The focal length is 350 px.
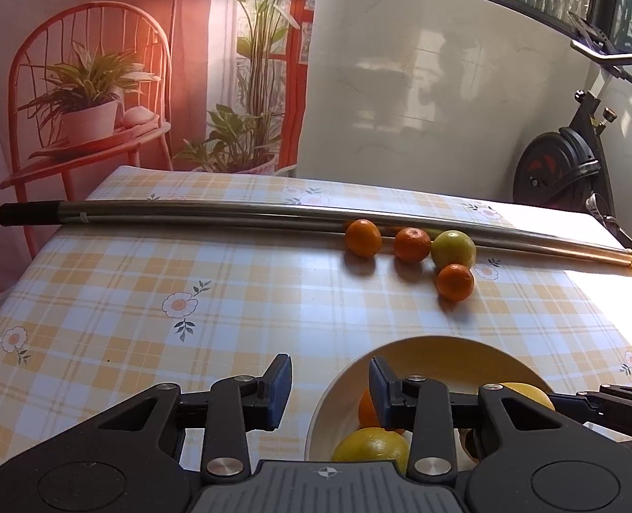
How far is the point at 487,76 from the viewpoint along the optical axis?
1228 millimetres

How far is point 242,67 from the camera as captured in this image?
89.3 centimetres

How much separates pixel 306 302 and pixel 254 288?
0.048 m

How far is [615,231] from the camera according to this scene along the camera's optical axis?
28.83 inches

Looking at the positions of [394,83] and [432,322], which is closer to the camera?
[432,322]

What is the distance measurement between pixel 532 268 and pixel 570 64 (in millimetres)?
1459

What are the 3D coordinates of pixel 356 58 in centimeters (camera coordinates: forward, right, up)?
(121.0, 14.8, 77.2)

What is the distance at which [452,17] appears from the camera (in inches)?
42.85

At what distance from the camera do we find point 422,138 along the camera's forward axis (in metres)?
1.418

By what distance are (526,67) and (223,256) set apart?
5.056 ft

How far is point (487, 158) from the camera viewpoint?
1451 mm

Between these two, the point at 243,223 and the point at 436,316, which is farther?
the point at 243,223

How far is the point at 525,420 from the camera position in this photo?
0.241ft

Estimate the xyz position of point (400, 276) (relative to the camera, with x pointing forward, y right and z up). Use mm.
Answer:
(348, 84, -20)

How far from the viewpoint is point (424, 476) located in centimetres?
5.5

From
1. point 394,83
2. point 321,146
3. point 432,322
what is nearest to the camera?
point 432,322

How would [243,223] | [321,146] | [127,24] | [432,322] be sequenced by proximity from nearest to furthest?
[432,322] < [243,223] < [127,24] < [321,146]

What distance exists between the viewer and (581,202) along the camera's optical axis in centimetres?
97.3

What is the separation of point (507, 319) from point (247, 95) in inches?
36.72

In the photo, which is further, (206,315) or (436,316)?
(436,316)

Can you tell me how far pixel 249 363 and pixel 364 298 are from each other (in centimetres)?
12.2

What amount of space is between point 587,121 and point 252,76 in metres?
1.153

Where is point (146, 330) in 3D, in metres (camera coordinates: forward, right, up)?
(0.260, -0.138, -0.058)
